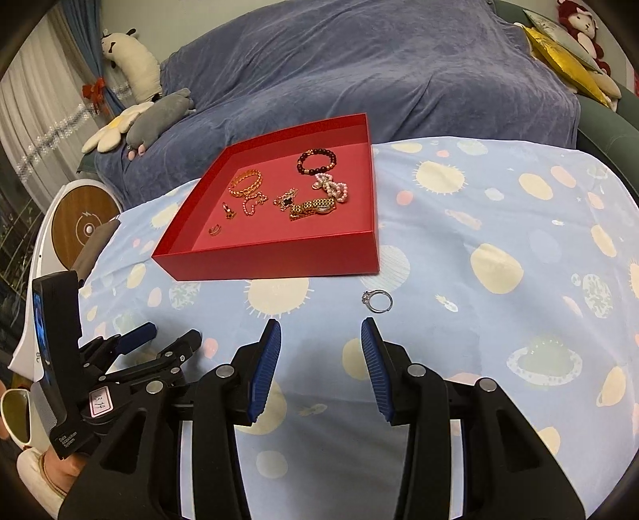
Q1. From the camera, how far is the red box at (279, 264)?
A1. 21 cm

Q2. Which of the surface at (335, 168) or the surface at (312, 48) is the shorter distance from the camera?
A2. the surface at (335, 168)

Q3. Checking: how far is the surface at (204, 162) from my camera right now?
A3. 83 cm

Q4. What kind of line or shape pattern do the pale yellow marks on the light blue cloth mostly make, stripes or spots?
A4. Spots

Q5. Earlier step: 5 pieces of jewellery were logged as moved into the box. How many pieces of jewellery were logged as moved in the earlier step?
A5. 5 pieces

Q6. Is the surface at (289, 158) less than 20 cm from the camera? Reply YES or NO.
A6. NO

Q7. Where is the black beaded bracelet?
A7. It is inside the red box.

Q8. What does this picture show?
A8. Black gripper jaws reach over a light blue patterned cloth toward a silver ring, with a red box of jewellery behind it and a sofa with stuffed toys in the background.

